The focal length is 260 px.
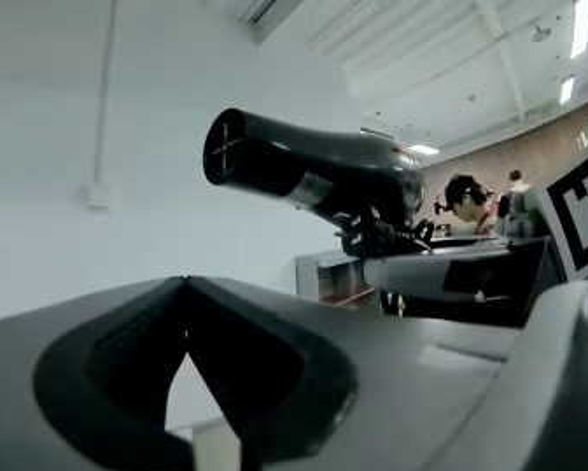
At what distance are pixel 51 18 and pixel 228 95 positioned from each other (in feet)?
3.348

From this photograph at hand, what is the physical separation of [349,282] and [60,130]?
1647mm

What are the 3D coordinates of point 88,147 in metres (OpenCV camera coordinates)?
(-0.777, -0.302, 0.766)

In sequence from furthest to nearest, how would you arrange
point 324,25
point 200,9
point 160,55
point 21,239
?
1. point 324,25
2. point 200,9
3. point 160,55
4. point 21,239

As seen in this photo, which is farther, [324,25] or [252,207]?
[324,25]

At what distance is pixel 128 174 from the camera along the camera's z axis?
0.889m

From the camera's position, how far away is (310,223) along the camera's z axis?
161.9cm

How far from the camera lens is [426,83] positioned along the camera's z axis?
2.867m

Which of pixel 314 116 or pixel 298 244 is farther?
pixel 314 116

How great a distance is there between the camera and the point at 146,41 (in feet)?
3.008

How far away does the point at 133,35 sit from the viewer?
868 millimetres

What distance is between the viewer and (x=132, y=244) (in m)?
0.907

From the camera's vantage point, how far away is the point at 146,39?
91.7cm

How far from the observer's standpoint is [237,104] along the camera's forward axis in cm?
129.7

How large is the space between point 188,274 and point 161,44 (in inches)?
45.54

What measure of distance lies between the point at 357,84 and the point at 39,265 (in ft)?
10.139

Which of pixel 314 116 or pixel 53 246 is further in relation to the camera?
pixel 314 116

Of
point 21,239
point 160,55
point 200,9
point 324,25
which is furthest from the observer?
point 324,25

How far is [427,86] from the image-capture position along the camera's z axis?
2967mm

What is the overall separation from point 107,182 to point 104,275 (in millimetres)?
363

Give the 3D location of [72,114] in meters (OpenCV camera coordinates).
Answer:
(-0.848, -0.437, 0.706)

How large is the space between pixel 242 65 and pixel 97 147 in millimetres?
1019

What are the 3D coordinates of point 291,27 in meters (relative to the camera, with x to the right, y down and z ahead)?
(0.083, -1.336, 1.435)
